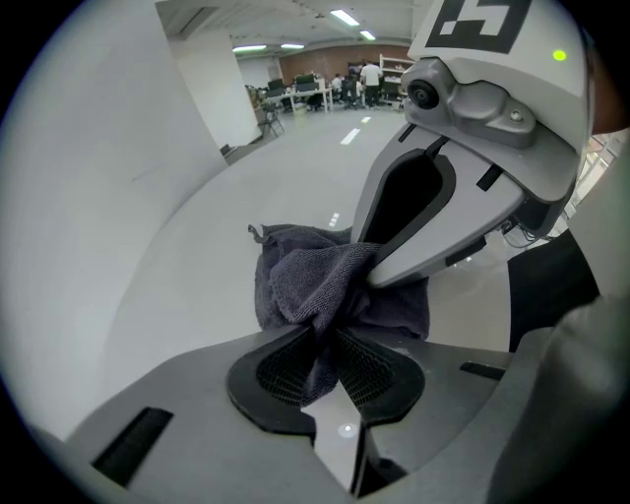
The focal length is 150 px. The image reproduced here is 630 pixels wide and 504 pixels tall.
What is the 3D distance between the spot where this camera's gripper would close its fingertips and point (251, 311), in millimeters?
78

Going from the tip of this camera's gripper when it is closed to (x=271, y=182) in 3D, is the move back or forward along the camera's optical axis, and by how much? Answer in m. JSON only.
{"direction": "forward", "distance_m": 0.115}

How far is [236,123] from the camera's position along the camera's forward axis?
7.637 feet

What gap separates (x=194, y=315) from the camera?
13.4 centimetres

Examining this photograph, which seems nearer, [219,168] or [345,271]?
[345,271]

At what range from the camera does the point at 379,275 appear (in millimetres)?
84

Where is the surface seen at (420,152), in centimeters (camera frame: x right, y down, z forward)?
(5.9, -5.7, 6.7)

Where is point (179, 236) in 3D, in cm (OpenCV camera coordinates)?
(-23.3, -2.3, 19.5)

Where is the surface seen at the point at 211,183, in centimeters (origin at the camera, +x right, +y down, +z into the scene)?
(-22.6, -14.1, 25.7)

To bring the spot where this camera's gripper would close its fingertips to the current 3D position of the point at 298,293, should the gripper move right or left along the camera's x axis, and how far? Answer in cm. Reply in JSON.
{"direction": "left", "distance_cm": 2.2}

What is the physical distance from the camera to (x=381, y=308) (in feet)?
0.344

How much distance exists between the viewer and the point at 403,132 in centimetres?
7.9

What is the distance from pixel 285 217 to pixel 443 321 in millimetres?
205

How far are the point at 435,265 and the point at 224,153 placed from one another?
3.545 metres

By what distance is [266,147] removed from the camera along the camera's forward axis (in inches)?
11.71

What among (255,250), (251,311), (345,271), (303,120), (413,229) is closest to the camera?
(413,229)

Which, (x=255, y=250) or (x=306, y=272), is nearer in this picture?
(x=306, y=272)

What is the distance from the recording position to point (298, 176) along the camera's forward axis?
0.223 m

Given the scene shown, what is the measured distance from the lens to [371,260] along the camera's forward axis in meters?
0.101

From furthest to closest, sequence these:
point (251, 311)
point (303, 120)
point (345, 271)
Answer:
point (303, 120), point (251, 311), point (345, 271)

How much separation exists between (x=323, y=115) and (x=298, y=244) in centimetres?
484.9

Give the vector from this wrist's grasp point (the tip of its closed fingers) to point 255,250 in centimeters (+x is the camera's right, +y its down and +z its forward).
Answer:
(-8.2, -5.3, 5.5)

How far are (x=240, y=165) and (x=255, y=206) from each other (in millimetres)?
154

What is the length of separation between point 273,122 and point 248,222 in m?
4.308

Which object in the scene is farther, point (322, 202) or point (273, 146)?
point (273, 146)

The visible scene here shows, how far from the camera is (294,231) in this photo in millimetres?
127

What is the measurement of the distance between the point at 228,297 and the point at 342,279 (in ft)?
0.408
